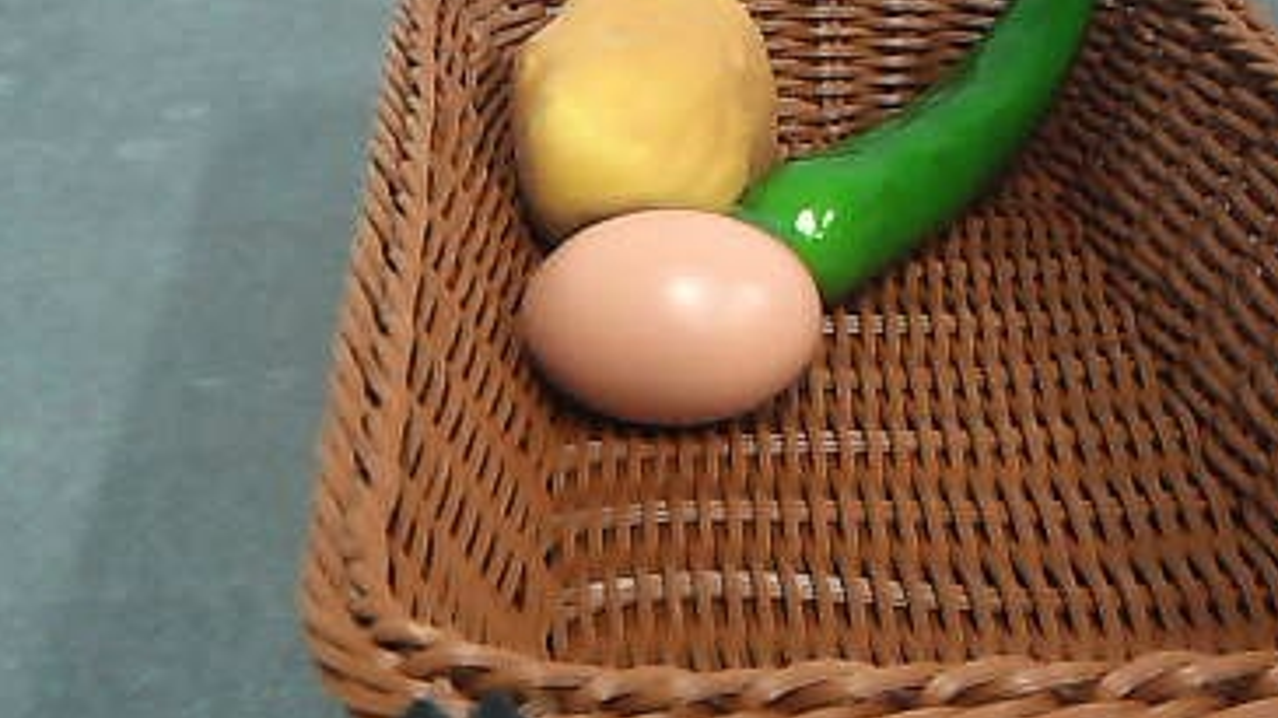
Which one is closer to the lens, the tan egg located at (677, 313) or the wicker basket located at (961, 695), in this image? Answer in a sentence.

Out of the tan egg located at (677, 313) and the wicker basket located at (961, 695), closest to the camera is the wicker basket.

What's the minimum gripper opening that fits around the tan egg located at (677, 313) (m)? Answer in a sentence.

A gripper closing on the tan egg located at (677, 313) needs an opening of about 0.043m.

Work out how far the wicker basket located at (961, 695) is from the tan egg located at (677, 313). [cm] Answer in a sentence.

The Euclidean distance from the wicker basket located at (961, 695) to the tan egg located at (677, 313) measures 12.2cm.

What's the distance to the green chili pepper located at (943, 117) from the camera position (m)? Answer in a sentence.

The camera sees the green chili pepper located at (943, 117) at a depth of 0.372m.

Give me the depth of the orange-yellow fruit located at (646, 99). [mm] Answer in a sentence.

The orange-yellow fruit located at (646, 99) has a depth from the camera of 346mm.

